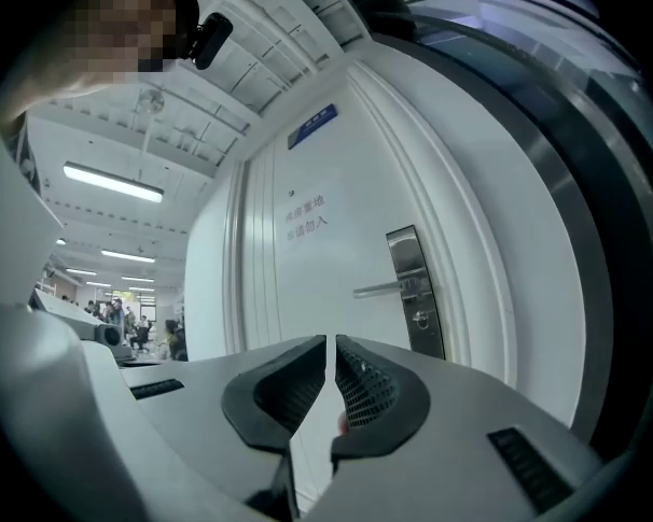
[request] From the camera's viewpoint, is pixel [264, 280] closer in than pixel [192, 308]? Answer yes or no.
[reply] yes
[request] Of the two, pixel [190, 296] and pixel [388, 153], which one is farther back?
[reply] pixel [190, 296]
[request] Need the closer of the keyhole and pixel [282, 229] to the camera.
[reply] the keyhole
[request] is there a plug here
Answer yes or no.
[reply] no
